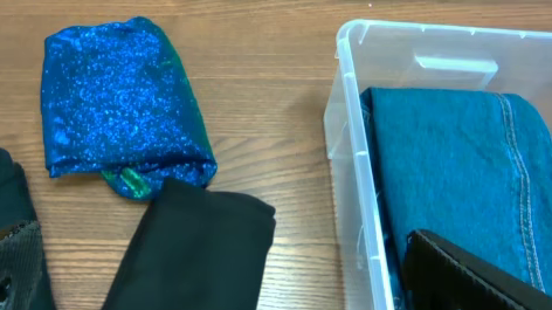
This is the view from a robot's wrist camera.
Q1. Tell me how wide the sparkly blue garment at (x=124, y=131) is. Roughly is fine. Say it as you would aloud.
A1. seven inches

Q2. Pick the nearer of the black garment at (x=190, y=273) and the sparkly blue garment at (x=124, y=131).
A2. the black garment

Q3. From this vantage point, how far off is the jeans? Roughly is fine. Say it as you would aloud.
A3. fourteen inches

